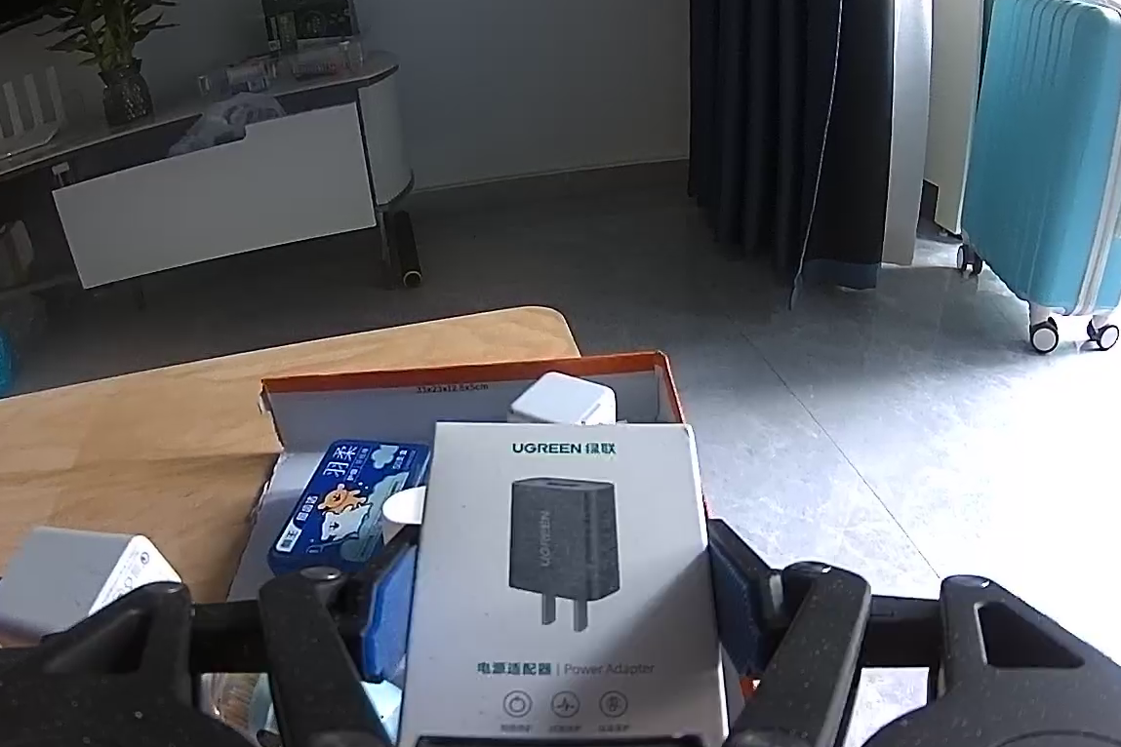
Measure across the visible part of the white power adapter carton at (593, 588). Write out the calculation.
True size ≈ 4.9 cm
Opposite edges: (415, 588), (710, 588)
Size in pixels = 710 - 415 = 295 px
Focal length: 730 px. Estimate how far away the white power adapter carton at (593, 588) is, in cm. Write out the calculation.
Distance = focal length * true size / size in pixels = 730 * 4.9 / 295 = 12.1 cm
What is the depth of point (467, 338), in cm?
51.3
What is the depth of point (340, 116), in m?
1.132
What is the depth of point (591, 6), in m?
1.504
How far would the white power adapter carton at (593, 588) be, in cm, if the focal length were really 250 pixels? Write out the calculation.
Distance = focal length * true size / size in pixels = 250 * 4.9 / 295 = 4.2 cm
